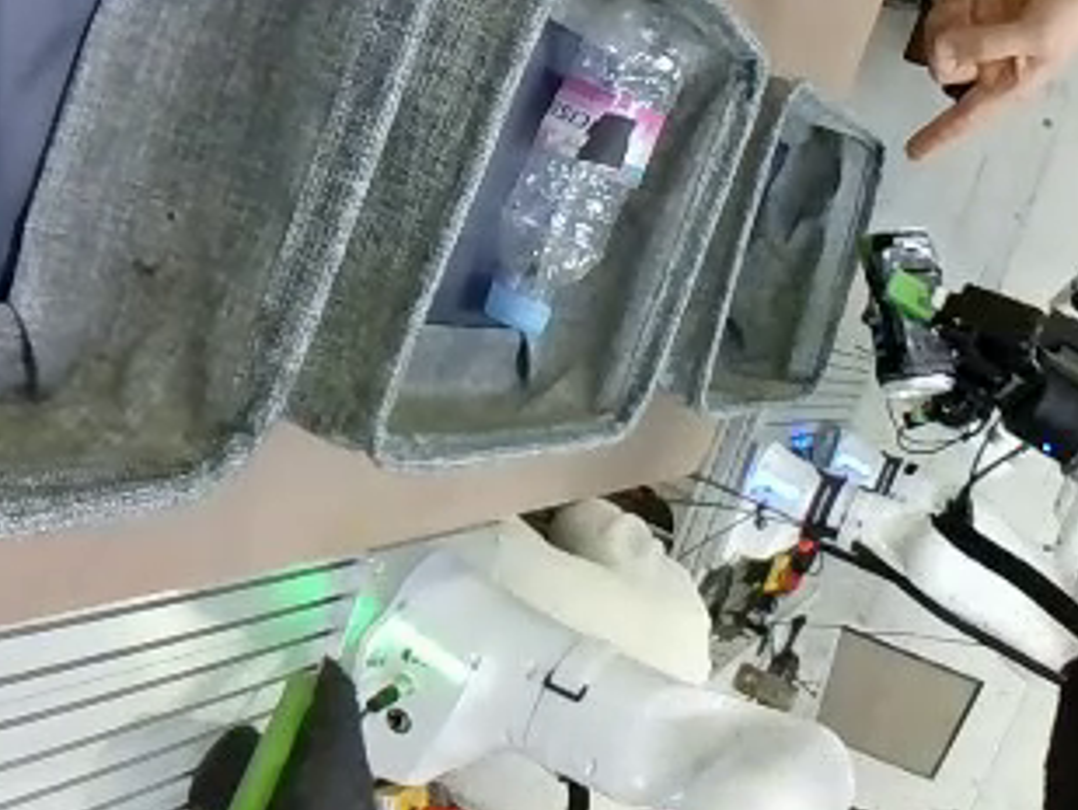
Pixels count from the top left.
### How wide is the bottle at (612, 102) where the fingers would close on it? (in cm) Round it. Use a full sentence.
The true width of the bottle at (612, 102) is 5 cm.

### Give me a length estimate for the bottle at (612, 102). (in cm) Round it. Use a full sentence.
Tip to tip, the bottle at (612, 102) measures about 16 cm.

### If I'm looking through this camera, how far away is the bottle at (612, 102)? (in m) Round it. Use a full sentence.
The estimated depth of the bottle at (612, 102) from the camera is 0.58 m.

